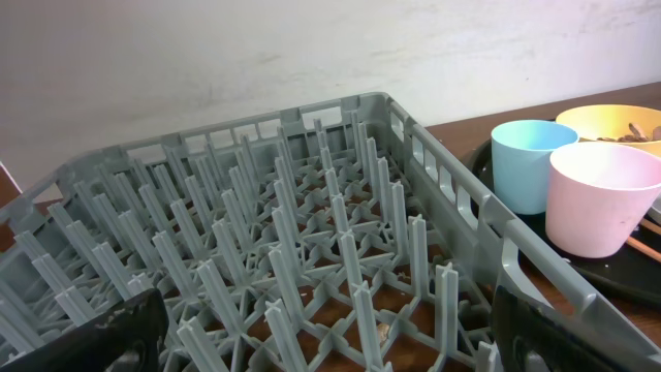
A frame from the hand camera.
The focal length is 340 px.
Along the gripper's pointing direction, would the pink-white cup lie beyond a 0.1 meters advance?
yes
Lateral offset direction of the pink-white cup relative to the TCP: left or right?
right
